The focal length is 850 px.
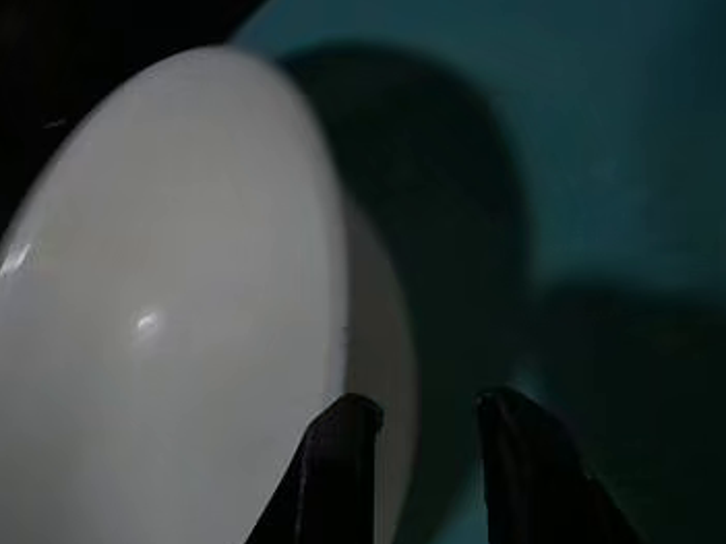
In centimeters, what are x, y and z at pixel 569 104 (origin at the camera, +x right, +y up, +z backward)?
(3.9, 3.2, -16.1)

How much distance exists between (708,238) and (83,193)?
0.137 m

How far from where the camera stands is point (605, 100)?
15.5 cm

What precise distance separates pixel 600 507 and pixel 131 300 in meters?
0.154

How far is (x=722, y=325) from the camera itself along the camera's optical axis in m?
0.128

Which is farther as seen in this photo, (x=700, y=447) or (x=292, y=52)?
(x=292, y=52)

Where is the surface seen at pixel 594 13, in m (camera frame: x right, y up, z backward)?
(0.043, 0.048, -0.159)

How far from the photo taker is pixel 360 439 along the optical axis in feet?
0.307

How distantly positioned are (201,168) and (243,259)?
2.2 cm

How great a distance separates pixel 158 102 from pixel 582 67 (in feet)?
0.281

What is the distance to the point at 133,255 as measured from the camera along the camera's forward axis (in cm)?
20.5

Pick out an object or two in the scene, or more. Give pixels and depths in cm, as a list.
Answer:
- white bowl (139,431): 21.0 cm

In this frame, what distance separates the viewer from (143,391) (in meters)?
0.211

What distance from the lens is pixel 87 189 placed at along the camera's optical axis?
198 millimetres

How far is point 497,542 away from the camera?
85 mm

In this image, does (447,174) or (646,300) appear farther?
(447,174)

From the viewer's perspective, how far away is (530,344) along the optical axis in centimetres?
15.5
